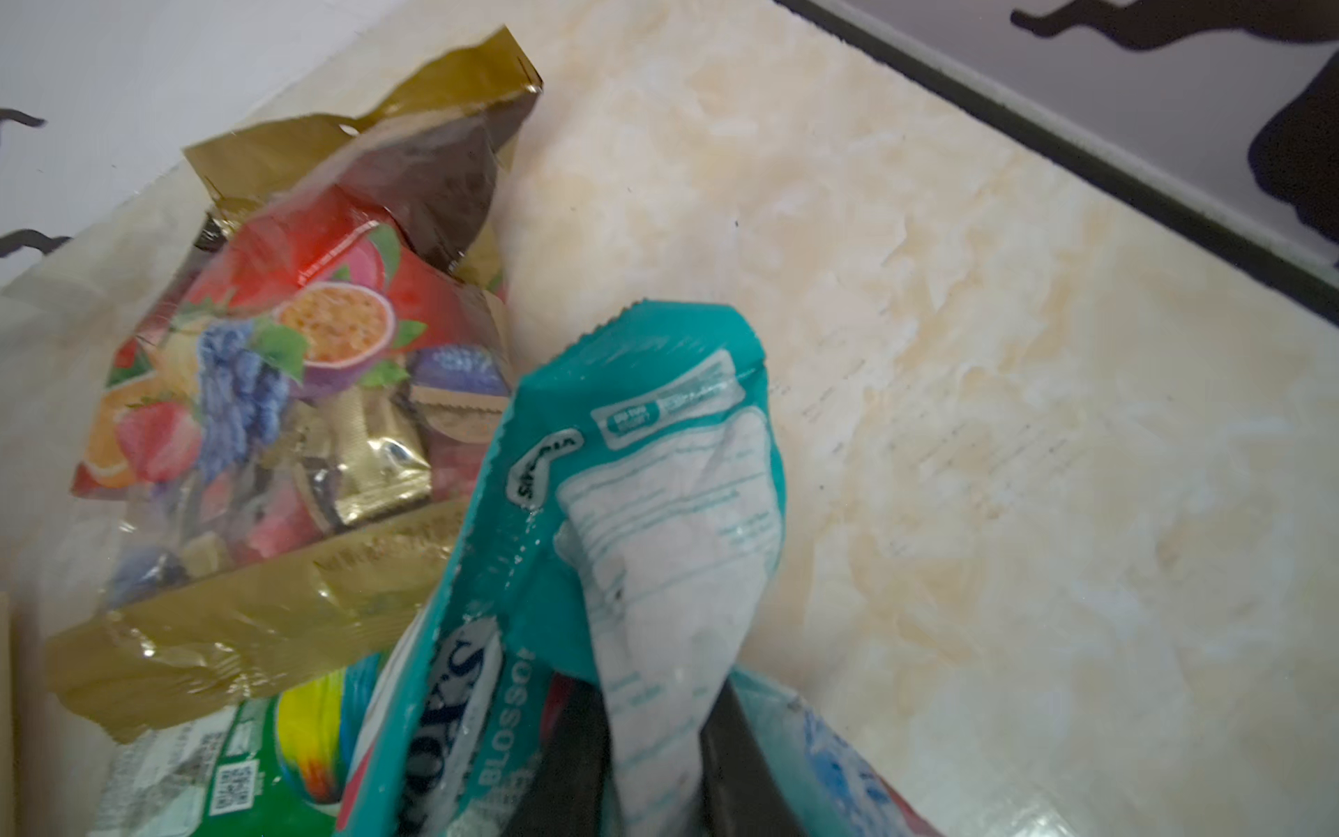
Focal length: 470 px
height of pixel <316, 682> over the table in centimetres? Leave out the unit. 3.1
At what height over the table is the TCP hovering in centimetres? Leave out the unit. 8.0
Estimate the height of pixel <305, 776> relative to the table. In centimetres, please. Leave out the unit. 3.1
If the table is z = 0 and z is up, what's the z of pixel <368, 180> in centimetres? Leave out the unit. 7.7
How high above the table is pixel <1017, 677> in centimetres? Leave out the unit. 0.0
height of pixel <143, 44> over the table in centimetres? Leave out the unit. 5.0
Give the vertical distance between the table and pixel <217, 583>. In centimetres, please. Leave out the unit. 5.9
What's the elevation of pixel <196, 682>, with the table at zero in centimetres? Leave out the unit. 4.0
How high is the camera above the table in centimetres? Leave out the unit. 18.6
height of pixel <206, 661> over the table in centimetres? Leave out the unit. 4.4
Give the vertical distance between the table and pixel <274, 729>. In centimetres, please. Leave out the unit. 3.4
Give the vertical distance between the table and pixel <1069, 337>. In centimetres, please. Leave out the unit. 0.0
